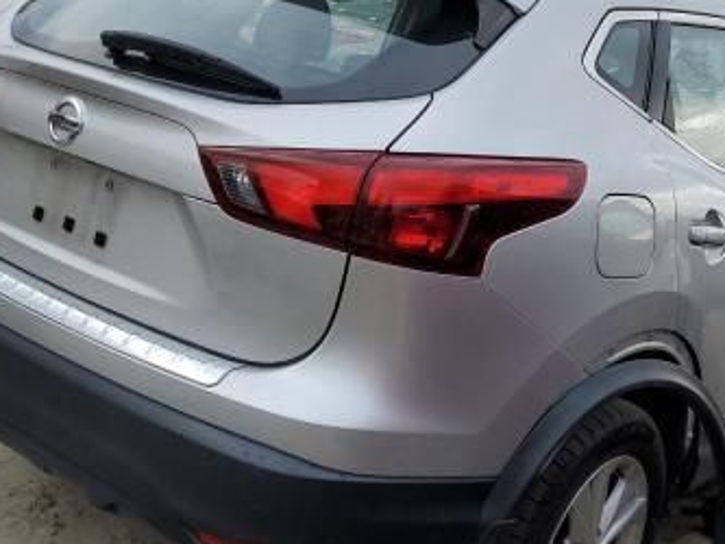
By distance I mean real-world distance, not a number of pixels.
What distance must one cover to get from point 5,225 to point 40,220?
14 centimetres

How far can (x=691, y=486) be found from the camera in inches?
119

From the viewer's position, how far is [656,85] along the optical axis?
2.74 metres

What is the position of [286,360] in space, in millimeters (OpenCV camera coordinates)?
(-142, 167, 2163)

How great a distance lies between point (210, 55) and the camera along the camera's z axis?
2.39 metres

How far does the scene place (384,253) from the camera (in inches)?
82.4

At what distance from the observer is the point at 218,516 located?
7.06 ft

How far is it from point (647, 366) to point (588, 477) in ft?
0.98

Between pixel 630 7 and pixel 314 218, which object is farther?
pixel 630 7

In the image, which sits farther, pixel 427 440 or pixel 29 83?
pixel 29 83

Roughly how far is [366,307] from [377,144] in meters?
0.31

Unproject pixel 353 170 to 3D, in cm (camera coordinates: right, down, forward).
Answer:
(-1, -19, 210)

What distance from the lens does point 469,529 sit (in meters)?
2.27

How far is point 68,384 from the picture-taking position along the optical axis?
238 centimetres

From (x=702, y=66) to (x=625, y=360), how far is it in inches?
35.2

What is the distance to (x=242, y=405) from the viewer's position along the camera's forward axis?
2148 mm

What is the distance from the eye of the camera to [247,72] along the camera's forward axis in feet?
7.62

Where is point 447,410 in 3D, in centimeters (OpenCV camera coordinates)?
(17, 27, 218)

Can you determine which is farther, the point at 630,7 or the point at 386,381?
the point at 630,7

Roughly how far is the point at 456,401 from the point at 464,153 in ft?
1.57

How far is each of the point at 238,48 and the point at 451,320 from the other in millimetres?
756
